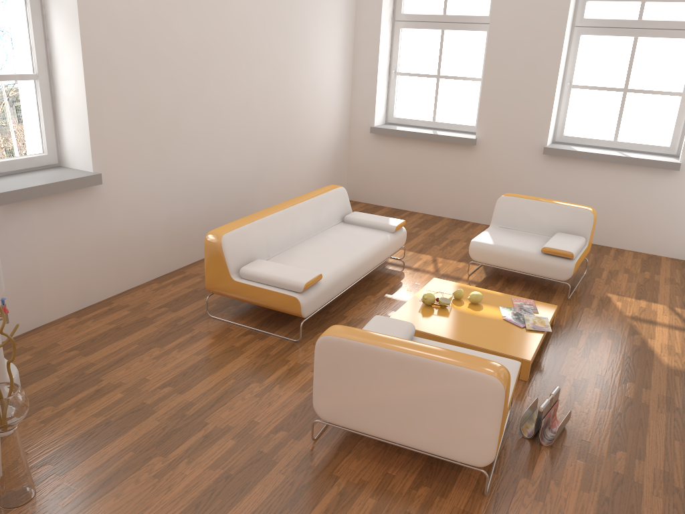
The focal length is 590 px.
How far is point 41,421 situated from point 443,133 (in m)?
5.41

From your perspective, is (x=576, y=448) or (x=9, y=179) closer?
(x=576, y=448)

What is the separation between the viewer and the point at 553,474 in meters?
2.93

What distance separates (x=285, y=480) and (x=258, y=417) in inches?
20.6

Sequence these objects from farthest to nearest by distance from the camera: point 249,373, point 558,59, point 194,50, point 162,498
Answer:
point 558,59, point 194,50, point 249,373, point 162,498

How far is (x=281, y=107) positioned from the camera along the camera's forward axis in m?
6.20

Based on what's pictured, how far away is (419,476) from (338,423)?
0.47 m

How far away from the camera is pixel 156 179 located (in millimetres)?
4832

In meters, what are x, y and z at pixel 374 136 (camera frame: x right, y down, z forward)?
(0.40, -1.52, 7.50)

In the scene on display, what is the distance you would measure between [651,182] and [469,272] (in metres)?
2.30

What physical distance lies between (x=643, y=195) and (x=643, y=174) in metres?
0.22

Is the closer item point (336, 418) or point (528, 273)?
point (336, 418)

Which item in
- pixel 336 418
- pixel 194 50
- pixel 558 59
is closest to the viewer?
pixel 336 418

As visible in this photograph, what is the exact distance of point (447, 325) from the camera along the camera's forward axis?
4112 millimetres

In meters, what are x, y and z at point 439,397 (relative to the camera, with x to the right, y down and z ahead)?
(0.43, 0.63, 2.67)

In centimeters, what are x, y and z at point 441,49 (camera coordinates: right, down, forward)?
(119, -249, 713)

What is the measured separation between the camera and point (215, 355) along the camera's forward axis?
3872 mm

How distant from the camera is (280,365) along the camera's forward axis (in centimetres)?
379

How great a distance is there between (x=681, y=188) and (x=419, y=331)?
12.3ft

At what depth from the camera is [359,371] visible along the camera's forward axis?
9.17 feet

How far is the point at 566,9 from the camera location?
6.09 metres

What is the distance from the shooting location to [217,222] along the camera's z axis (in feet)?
18.5

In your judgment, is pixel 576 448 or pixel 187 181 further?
pixel 187 181
